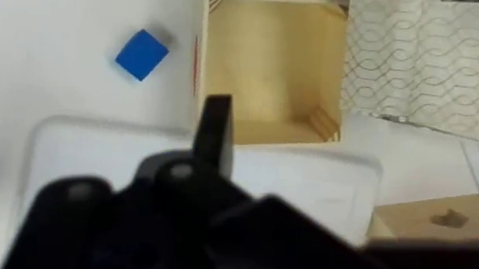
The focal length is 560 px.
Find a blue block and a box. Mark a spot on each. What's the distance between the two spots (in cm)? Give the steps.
Blue block: pixel (144, 52), depth: about 48.2 cm
Box: pixel (270, 38), depth: about 52.4 cm
Gap in the image plane: about 10.8 cm
Depth gap = 52.4 - 48.2 = 4.2 cm
Straight-line distance = sqrt(gap in the image plane^2 + depth gap^2) = sqrt(10.8^2 + 4.2^2) = 11.6 cm
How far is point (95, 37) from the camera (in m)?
0.49
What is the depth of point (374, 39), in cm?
44.2
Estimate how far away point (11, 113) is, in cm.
48.0
